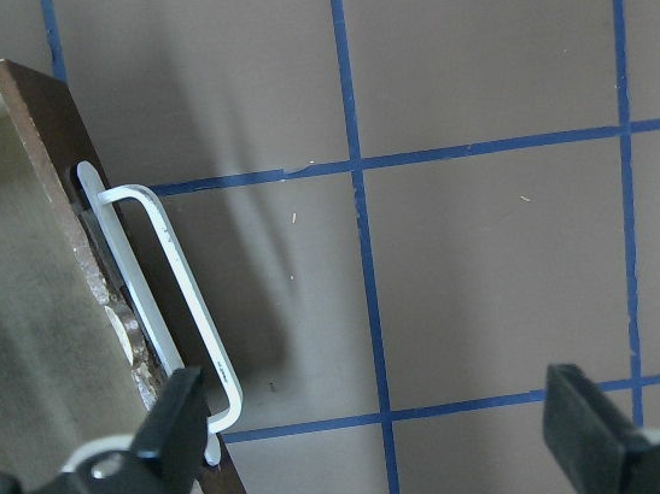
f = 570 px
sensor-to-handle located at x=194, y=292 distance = 343 mm.
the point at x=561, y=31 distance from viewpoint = 473 mm.
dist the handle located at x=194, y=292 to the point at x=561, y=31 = 372 mm.
